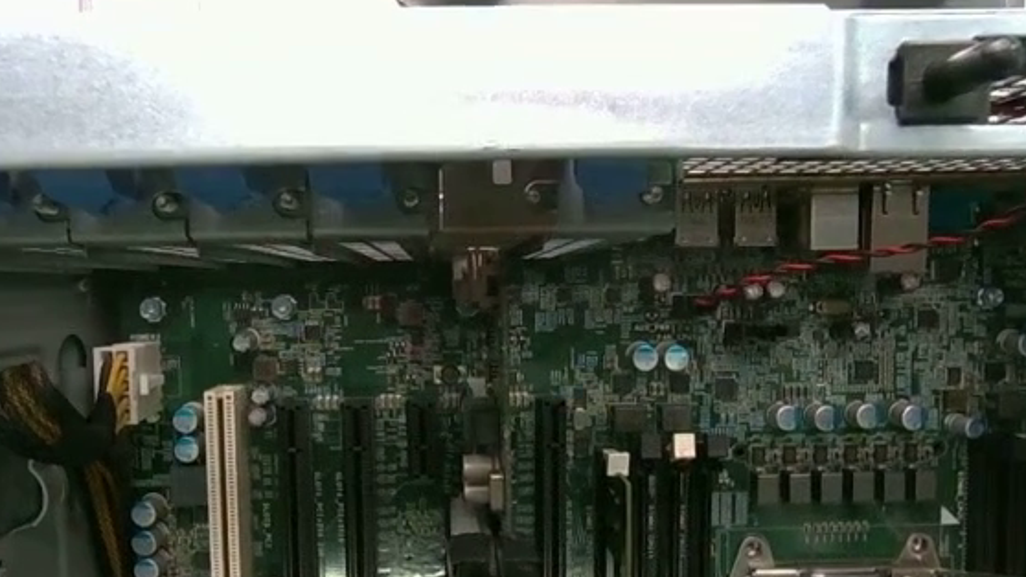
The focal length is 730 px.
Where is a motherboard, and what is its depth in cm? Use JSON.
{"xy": [745, 458], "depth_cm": 23.7}
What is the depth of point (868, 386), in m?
0.237
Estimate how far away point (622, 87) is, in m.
0.081
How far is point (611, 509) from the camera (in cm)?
23.1
